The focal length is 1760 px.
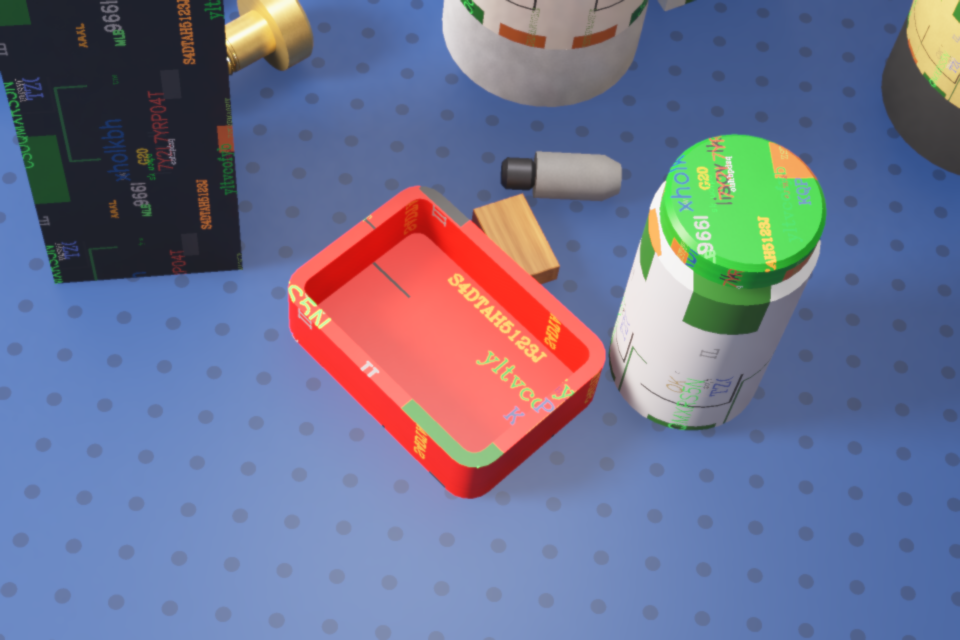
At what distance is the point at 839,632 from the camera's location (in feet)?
2.161

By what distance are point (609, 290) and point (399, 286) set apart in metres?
0.086

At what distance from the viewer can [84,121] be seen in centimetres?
61.3

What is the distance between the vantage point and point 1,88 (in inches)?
29.49

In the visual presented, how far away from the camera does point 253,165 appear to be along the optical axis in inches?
29.13

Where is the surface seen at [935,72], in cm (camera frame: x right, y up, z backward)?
(18.9, 10.3, -73.3)

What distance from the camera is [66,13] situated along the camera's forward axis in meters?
0.563

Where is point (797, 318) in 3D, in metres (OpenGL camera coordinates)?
(0.130, 0.001, -0.724)

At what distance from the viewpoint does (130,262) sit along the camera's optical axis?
2.288ft

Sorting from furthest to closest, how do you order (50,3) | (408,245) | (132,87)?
(408,245) > (132,87) > (50,3)

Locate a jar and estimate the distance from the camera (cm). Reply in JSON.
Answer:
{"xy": [715, 280], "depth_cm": 59.7}

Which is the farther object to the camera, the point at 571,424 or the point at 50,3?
the point at 571,424

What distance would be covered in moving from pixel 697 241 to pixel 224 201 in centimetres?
18.8

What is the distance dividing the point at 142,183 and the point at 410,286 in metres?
0.121

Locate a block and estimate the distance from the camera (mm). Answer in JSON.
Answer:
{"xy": [518, 236], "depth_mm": 720}

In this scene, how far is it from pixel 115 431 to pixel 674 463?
21.6 cm

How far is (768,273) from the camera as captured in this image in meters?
0.590

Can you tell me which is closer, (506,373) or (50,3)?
(50,3)

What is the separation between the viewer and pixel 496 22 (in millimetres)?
728
